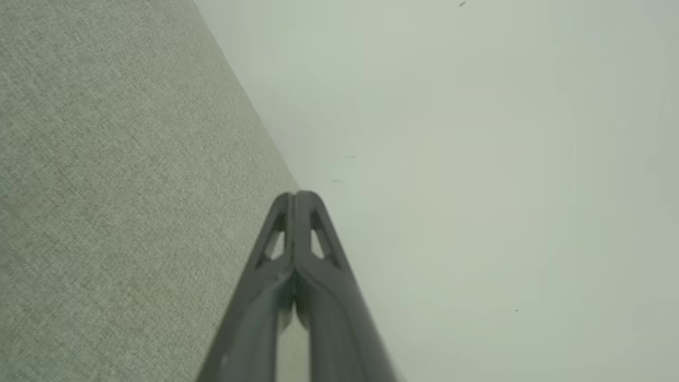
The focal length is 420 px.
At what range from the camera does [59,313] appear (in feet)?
0.50

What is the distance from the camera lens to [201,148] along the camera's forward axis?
0.30 meters

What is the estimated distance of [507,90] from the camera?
1.994 feet

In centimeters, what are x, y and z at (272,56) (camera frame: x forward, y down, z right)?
(56.5, -18.6, -9.2)

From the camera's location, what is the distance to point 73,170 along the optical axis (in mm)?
179

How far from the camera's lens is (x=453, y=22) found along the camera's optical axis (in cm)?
55.8

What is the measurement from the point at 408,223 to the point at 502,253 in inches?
7.04

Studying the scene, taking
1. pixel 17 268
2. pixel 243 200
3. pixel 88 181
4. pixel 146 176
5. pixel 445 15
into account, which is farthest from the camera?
pixel 445 15

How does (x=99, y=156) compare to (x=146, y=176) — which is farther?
(x=146, y=176)

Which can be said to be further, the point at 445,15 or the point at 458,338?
the point at 458,338

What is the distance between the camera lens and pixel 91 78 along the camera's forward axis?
214 mm

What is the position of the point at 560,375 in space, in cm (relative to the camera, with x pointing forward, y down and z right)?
(91.6, 38.8, 46.1)

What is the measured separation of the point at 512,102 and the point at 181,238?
1.736 ft

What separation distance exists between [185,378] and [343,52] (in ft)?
1.54

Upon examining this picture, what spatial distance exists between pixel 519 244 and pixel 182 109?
0.63 metres

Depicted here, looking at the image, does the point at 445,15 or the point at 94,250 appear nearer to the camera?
the point at 94,250

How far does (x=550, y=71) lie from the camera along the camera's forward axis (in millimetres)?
599

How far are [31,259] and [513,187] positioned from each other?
665 mm

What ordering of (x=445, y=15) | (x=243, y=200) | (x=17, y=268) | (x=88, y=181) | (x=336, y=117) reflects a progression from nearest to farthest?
(x=17, y=268) → (x=88, y=181) → (x=243, y=200) → (x=445, y=15) → (x=336, y=117)

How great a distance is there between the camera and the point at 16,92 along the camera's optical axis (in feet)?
0.54

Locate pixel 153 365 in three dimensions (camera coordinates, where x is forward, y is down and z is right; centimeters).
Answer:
(18.8, 8.3, -8.8)

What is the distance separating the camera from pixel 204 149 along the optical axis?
30.9 cm

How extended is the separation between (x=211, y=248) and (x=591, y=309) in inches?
31.78
